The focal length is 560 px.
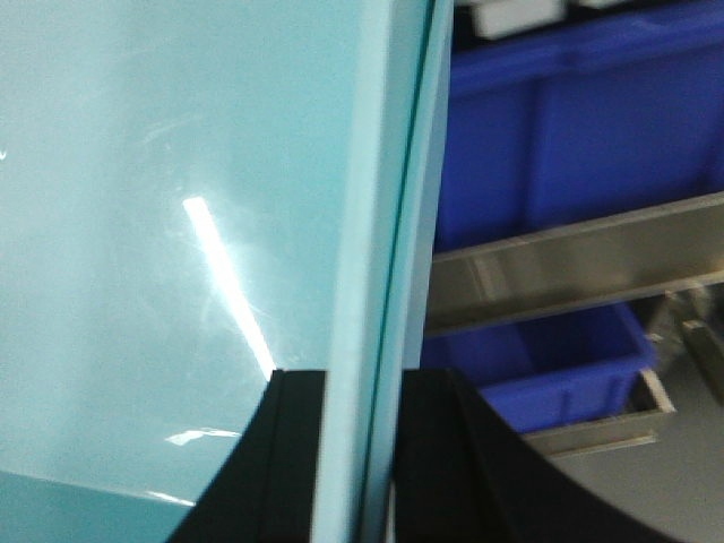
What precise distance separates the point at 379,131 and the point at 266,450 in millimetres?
52

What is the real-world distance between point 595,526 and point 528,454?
1.4cm

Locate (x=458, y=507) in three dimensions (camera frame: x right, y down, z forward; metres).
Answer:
(0.013, 0.033, 0.075)

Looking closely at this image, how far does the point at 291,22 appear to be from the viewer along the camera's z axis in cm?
19.1

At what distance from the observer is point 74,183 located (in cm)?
20.7

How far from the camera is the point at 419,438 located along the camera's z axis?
0.290 feet

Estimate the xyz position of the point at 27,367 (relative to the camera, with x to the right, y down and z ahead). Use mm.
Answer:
(-127, 43, 215)

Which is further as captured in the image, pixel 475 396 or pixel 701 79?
pixel 701 79

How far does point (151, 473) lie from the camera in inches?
8.43

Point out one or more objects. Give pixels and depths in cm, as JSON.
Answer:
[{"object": "steel shelf rail", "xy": [576, 255], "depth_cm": 44.9}]

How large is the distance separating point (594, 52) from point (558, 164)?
0.095 m

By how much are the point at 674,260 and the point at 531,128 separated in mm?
194

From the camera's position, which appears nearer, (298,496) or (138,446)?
(298,496)

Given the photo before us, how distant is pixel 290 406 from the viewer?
0.301 ft

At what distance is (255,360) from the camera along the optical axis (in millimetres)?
196

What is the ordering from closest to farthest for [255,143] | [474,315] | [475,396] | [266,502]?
[266,502]
[475,396]
[255,143]
[474,315]

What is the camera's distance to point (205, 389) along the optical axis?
0.204 metres

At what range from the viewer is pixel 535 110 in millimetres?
357
